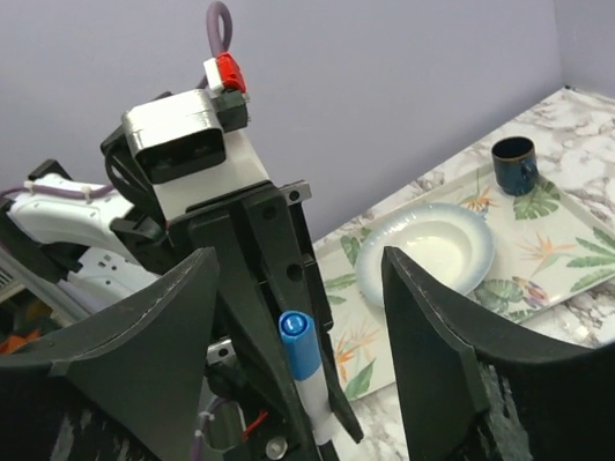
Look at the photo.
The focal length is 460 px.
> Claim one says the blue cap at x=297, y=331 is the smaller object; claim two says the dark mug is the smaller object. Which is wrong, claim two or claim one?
claim two
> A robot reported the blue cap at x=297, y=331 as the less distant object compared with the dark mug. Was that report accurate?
yes
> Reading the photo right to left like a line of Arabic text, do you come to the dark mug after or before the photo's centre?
before
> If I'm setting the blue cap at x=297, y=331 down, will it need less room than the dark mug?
yes
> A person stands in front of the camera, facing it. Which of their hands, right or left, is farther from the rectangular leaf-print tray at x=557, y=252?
right
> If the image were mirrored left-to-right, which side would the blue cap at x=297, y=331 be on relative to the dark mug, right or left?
right
